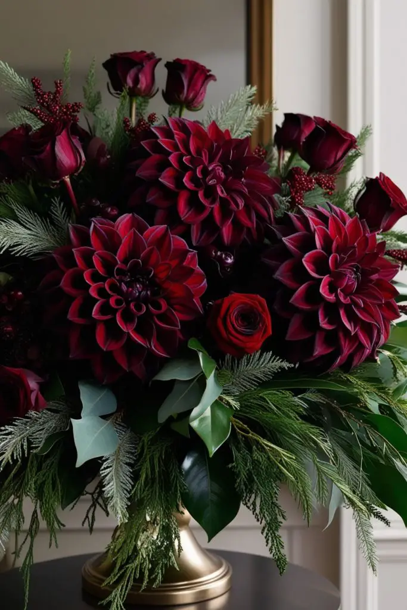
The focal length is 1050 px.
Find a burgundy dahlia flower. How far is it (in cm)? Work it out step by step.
Location: (125, 293)
Endpoints: (110, 381), (137, 217)
Apparent size = √((137 - 110)² + (381 - 217)²) = 166 px
True size ≈ 14.3 cm
Depth = focal length × true size / apparent size = 1050 × 14.3 / 166 = 90.5 cm
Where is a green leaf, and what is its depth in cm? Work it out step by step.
Location: (210, 490)
Endpoints: (198, 445), (220, 531)
Apparent size = √((220 - 198)² + (531 - 445)²) = 89 px
True size ≈ 7.8 cm
Depth = focal length × true size / apparent size = 1050 × 7.8 / 89 = 92.0 cm
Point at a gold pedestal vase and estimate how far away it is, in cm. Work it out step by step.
Location: (176, 582)
Endpoints: (83, 584), (230, 569)
Apparent size = √((230 - 83)² + (584 - 569)²) = 148 px
True size ≈ 14.8 cm
Depth = focal length × true size / apparent size = 1050 × 14.8 / 148 = 105.0 cm
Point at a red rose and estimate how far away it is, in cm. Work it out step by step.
Location: (239, 323)
Endpoints: (217, 344), (265, 302)
Apparent size = √((265 - 217)² + (344 - 302)²) = 64 px
True size ≈ 5.5 cm
Depth = focal length × true size / apparent size = 1050 × 5.5 / 64 = 90.2 cm
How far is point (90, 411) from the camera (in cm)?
89.9
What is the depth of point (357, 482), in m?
0.946
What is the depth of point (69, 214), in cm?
103.6
